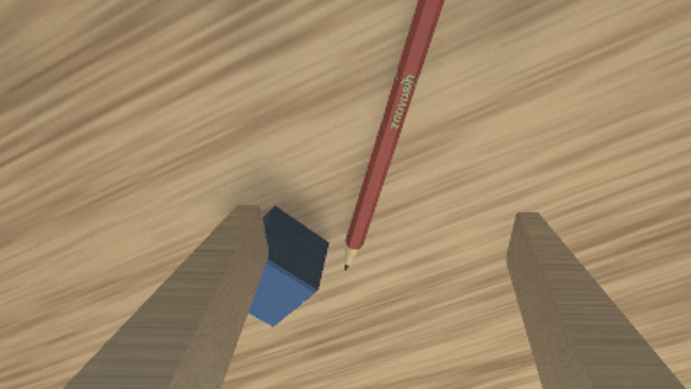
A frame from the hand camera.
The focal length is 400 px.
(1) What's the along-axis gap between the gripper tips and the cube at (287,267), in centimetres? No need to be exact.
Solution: That'd be 2 centimetres.
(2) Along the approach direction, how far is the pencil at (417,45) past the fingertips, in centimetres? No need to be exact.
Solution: About 4 centimetres, forward only.
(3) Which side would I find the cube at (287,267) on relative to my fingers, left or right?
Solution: I'm going with left.
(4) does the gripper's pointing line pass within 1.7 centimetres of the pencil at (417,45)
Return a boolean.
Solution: false
